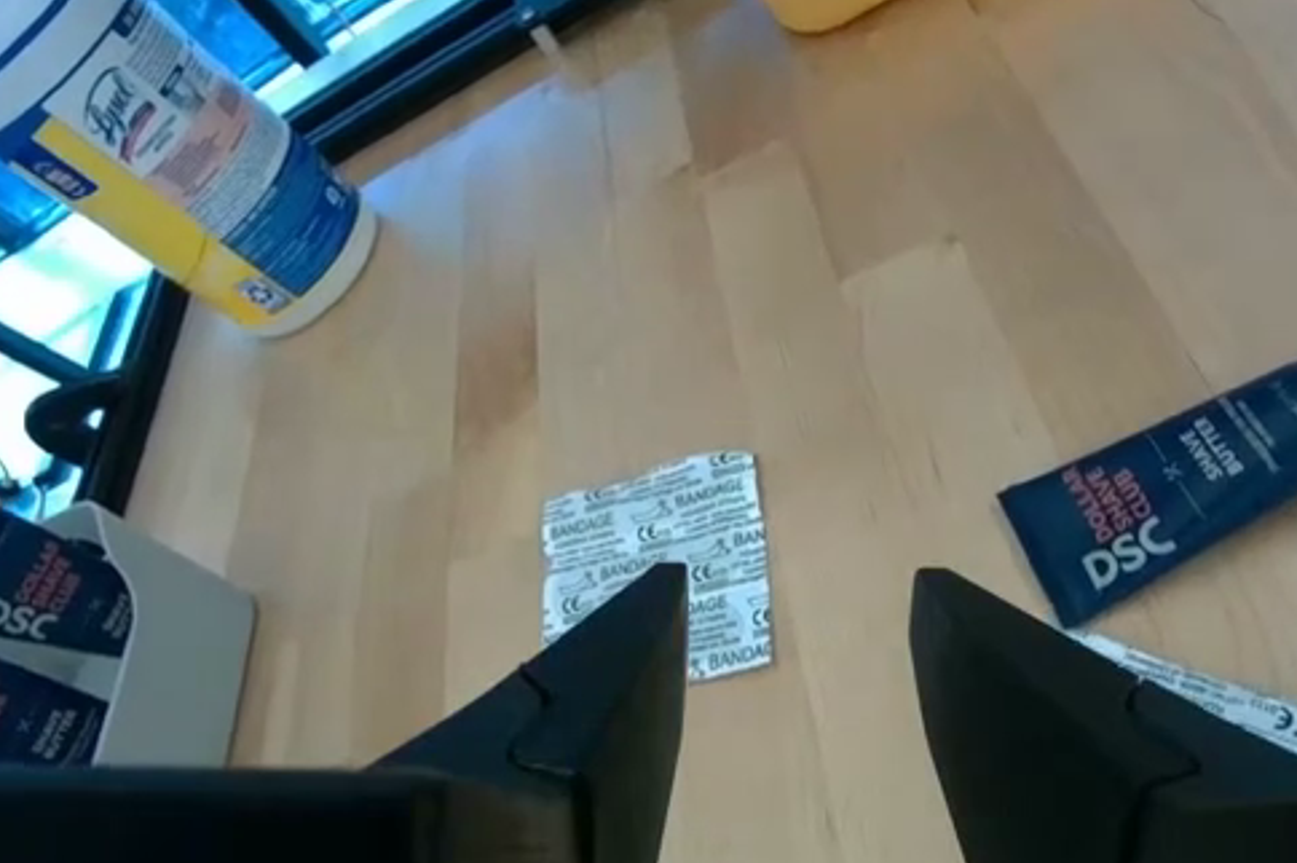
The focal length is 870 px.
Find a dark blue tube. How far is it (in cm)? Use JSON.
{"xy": [1124, 513], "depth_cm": 23.6}
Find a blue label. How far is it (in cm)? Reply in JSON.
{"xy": [290, 237], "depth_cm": 47.2}
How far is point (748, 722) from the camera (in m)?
0.27
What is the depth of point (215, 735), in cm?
35.6
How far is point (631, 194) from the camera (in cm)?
42.8
